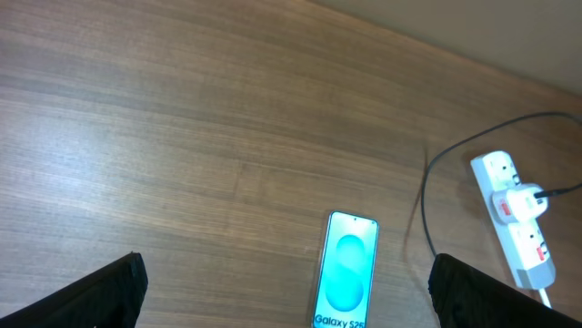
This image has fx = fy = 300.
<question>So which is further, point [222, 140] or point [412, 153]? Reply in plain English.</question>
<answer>Of point [222, 140] and point [412, 153], the more distant from the viewpoint is point [412, 153].</answer>
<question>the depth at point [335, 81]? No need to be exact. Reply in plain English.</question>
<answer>The photo places point [335, 81] at a depth of 45 cm.</answer>
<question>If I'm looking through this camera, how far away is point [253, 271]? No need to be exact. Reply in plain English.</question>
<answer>Along the camera's viewing axis, point [253, 271] is 36 cm out.</answer>
